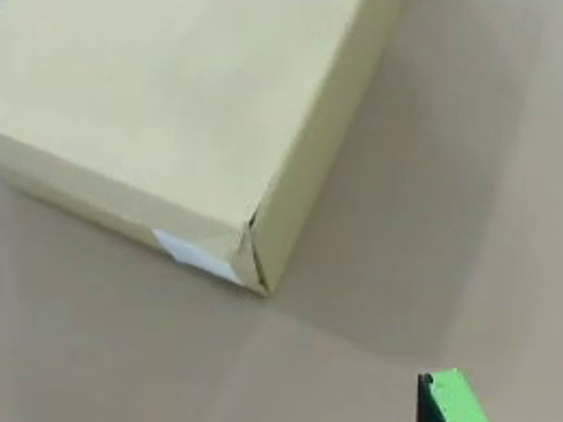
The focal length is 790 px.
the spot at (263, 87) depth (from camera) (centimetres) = 42.4
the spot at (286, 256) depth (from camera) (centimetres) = 49.8
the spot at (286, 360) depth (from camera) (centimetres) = 49.1
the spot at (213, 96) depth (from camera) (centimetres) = 42.3
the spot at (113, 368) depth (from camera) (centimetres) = 49.5
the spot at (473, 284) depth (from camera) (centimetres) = 50.1
